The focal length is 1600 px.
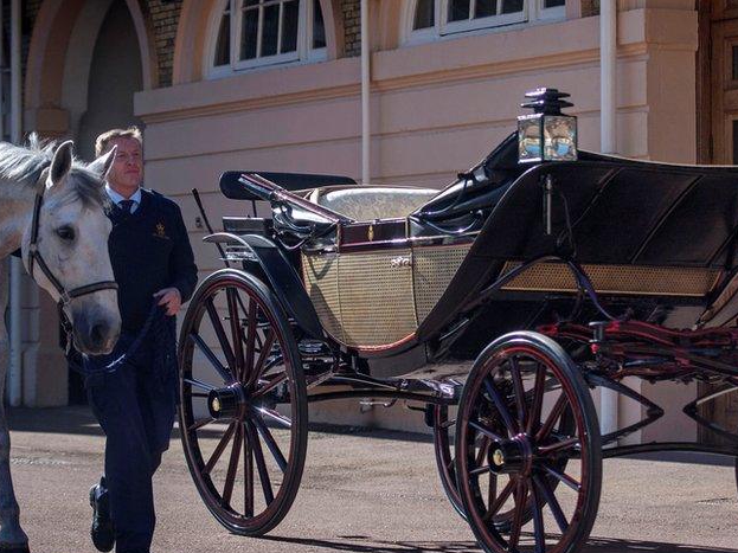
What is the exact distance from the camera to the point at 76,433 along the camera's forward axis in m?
13.1

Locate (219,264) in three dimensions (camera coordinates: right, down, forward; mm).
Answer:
(-1334, -106, 14267)

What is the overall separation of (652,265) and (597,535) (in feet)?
5.26

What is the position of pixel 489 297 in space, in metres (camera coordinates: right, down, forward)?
(0.48, 0.09, 6.42)

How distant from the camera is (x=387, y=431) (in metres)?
12.6

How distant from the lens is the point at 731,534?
7565mm

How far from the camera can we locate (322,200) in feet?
25.3

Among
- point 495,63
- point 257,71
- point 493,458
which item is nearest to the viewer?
point 493,458

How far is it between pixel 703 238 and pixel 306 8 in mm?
7697

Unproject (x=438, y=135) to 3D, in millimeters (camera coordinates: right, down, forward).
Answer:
(532, -1073, 12205)

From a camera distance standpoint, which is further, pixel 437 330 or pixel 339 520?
pixel 339 520

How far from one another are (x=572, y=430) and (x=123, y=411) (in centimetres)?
237

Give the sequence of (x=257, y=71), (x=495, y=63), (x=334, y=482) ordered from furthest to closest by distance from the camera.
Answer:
(x=257, y=71)
(x=495, y=63)
(x=334, y=482)

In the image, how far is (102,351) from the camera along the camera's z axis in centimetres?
615

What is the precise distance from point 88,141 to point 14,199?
10.5m

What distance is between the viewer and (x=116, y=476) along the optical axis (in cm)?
642

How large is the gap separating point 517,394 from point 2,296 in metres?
2.29

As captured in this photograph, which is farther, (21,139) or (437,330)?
(21,139)

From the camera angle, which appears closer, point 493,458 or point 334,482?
point 493,458

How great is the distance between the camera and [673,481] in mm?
9435

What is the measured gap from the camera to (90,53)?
16.6m

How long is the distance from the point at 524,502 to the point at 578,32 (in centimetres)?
575

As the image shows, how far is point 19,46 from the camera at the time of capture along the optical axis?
16.4 metres
